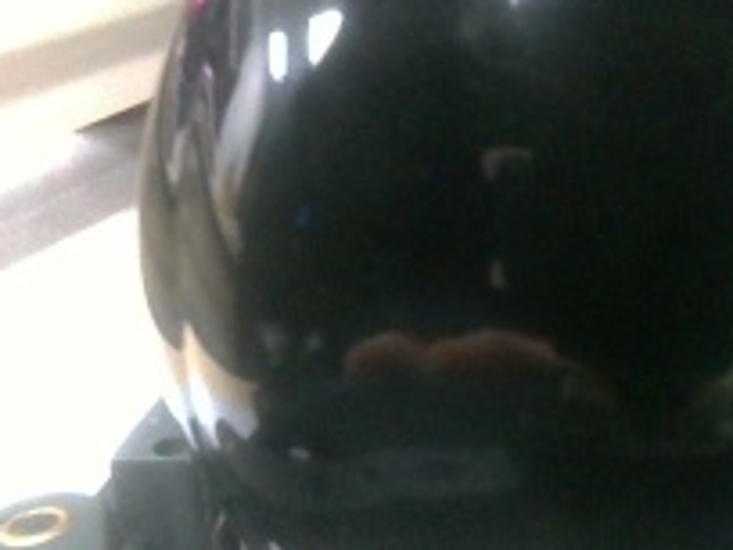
From the lens, the black bottle at pixel column 627, row 213 is about 5 centimeters away.
The spot at pixel column 300, row 469 has a depth from the camera of 6 centimeters.
Along the camera's viewing axis, the spot at pixel column 501, row 73 is 5 centimeters out.
